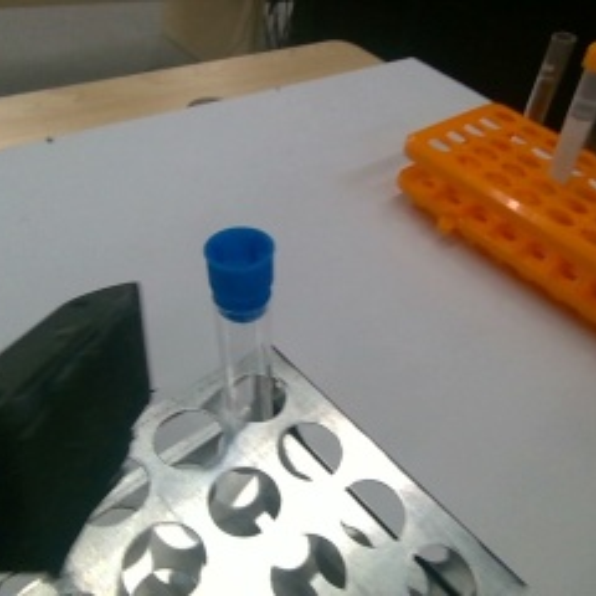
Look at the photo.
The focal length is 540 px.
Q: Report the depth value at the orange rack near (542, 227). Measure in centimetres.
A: 31.0 centimetres
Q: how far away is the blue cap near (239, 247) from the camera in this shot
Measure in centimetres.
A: 12.9 centimetres
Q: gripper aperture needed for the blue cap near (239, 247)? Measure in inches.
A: 0.6 inches
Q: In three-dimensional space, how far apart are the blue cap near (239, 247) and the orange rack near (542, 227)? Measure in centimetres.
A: 23.3 centimetres
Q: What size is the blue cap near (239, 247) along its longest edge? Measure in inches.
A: 0.9 inches
